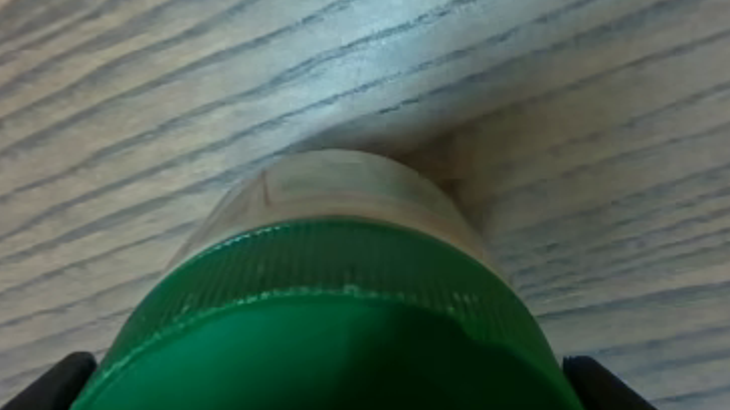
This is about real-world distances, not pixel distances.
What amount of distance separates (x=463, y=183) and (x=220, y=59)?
71mm

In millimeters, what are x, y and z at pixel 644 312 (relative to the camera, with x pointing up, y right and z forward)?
(-27, 70, 167)

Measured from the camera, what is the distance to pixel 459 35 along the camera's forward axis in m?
0.158

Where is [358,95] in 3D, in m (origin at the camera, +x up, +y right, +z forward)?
(0.028, -0.002, 0.165)

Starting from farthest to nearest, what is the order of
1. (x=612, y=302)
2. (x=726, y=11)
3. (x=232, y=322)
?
(x=612, y=302) → (x=726, y=11) → (x=232, y=322)

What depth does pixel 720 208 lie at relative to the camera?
0.158 meters

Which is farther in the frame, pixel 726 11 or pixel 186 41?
pixel 186 41

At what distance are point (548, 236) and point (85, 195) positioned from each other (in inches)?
4.99

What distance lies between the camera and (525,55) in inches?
6.15

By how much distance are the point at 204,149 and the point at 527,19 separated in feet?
0.295

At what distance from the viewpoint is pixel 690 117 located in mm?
154

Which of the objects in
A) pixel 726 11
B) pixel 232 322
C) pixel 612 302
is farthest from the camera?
pixel 612 302

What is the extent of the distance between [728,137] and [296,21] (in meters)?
0.108

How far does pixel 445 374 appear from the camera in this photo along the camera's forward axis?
6.8 centimetres

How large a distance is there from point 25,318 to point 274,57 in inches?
4.36

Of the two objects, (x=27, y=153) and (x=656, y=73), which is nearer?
(x=656, y=73)

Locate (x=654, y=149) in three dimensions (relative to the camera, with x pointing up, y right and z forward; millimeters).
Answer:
(13, 69, 157)

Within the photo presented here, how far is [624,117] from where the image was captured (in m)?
0.156

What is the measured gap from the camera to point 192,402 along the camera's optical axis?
68 millimetres

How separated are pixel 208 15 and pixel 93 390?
120mm

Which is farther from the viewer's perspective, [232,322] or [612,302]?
[612,302]

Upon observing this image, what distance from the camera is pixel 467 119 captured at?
162 millimetres

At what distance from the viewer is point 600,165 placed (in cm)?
16.0
